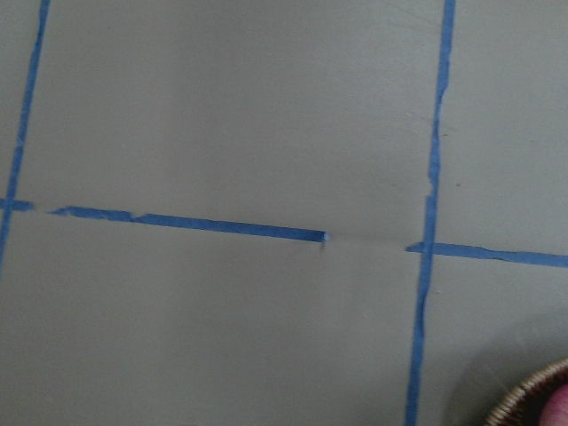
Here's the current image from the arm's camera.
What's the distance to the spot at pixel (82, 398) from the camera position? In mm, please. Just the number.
369
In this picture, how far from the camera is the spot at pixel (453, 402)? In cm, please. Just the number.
34.0
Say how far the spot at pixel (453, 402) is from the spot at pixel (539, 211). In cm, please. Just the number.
17.7
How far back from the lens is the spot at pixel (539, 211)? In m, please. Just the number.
0.350
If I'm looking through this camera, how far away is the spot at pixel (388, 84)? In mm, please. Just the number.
374
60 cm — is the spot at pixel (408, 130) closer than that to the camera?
yes
